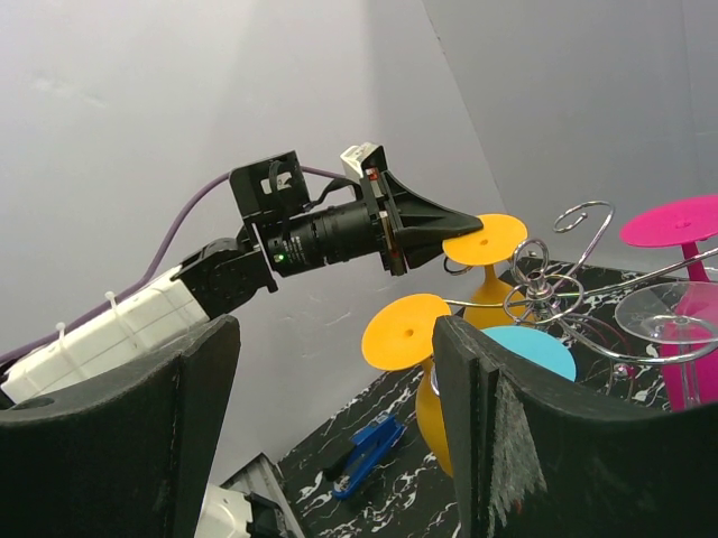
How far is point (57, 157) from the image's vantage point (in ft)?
2.11

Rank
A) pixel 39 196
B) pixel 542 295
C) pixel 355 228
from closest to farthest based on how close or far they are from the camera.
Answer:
pixel 542 295, pixel 355 228, pixel 39 196

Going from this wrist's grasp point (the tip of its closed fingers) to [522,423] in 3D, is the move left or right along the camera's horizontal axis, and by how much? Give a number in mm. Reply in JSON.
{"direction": "right", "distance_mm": 36}

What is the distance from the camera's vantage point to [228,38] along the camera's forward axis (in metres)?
0.71

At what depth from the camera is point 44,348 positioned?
40.4 cm

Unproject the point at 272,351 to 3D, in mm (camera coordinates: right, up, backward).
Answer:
(-164, -147, -827)

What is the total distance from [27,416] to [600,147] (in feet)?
2.81

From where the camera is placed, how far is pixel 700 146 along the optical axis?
62.6 cm

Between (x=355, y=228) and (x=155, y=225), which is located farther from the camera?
(x=155, y=225)

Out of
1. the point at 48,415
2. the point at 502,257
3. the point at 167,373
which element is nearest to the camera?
the point at 48,415

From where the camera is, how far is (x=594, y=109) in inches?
28.26

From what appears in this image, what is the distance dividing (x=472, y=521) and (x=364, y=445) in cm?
62.5

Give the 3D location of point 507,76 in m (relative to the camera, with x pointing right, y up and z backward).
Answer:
(0.273, 0.363, -0.810)

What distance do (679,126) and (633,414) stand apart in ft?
2.46

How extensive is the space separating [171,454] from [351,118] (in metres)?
0.80

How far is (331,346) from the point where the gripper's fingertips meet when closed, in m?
0.74

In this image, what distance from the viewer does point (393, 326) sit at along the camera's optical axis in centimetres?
35.1

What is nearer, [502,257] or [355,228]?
[502,257]

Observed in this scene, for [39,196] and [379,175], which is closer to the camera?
[379,175]

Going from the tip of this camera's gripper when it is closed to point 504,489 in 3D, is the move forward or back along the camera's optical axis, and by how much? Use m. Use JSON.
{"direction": "back", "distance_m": 0.066}

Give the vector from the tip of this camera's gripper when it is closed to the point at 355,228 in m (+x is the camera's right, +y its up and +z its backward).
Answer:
(0.004, 0.060, -0.277)

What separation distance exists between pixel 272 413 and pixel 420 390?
0.54 meters

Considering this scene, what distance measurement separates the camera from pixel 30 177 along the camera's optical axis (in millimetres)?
633

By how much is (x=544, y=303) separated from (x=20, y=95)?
73.0cm

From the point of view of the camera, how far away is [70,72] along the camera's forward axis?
0.63 m

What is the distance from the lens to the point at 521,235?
38.4 centimetres

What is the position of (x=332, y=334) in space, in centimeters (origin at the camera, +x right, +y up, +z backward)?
(-5.4, -12.1, -87.5)
